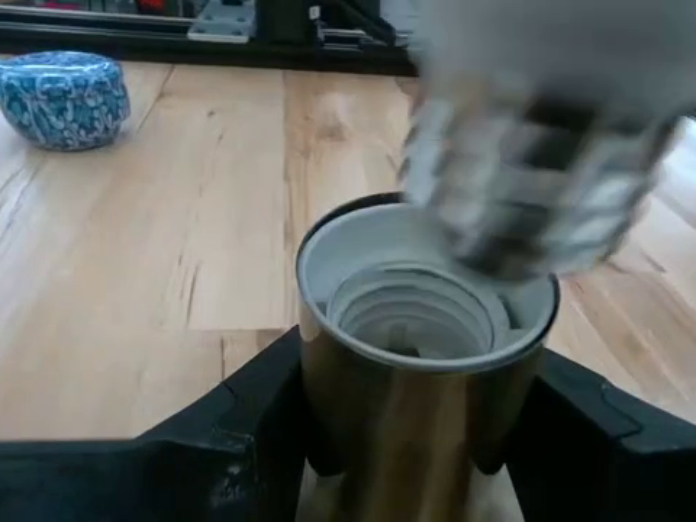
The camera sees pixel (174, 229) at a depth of 8 inches.
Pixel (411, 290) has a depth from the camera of 3 inches.
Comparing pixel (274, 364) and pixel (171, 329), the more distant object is pixel (171, 329).
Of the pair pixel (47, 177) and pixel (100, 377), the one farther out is pixel (47, 177).
